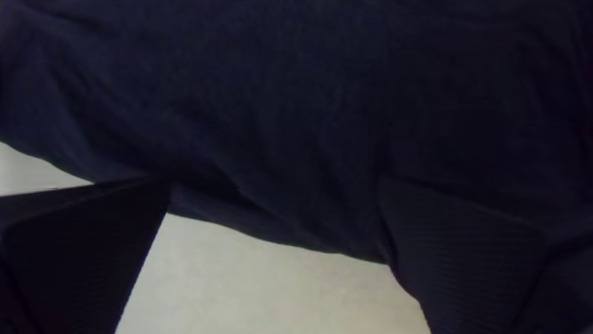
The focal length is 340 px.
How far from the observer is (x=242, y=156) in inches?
6.83

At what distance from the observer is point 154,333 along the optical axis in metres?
0.250

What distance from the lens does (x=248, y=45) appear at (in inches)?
6.54

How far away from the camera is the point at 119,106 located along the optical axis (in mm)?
196

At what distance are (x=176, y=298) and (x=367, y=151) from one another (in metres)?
0.183

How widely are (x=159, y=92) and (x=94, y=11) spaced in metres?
0.102

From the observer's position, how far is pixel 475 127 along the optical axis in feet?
0.468

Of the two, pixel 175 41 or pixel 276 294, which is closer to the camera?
pixel 175 41

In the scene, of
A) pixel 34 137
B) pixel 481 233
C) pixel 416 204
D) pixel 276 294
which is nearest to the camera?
pixel 481 233

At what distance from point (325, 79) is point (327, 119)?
0.062 feet

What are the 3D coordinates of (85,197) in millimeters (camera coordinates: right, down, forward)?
(-45, 9, 62)

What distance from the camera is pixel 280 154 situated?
0.548ft

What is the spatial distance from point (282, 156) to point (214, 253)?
0.095 m

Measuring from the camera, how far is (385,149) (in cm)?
15.6

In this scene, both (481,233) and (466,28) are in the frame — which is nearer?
(481,233)

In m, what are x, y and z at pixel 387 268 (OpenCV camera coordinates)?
(0.053, 0.061, 0.185)

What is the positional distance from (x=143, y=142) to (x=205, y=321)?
5.51 inches

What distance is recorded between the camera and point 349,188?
15.9 cm

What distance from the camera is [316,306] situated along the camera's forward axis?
0.659 ft

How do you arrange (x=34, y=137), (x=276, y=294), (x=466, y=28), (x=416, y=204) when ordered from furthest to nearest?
(x=34, y=137), (x=276, y=294), (x=466, y=28), (x=416, y=204)

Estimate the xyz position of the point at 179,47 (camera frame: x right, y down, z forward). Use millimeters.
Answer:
(-68, -68, 179)

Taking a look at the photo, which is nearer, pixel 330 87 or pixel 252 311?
pixel 330 87

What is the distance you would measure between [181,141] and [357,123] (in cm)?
9.8
